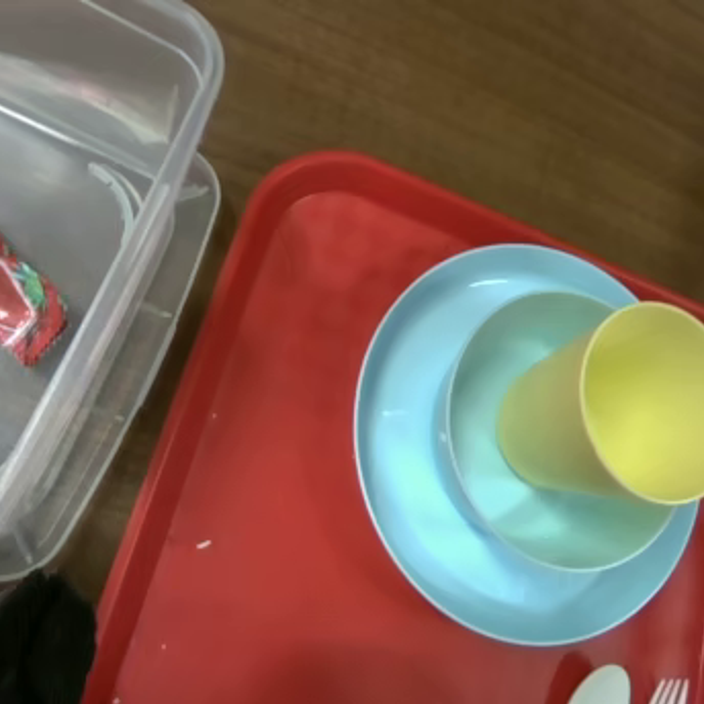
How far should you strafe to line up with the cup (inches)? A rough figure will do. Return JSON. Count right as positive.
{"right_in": 3}

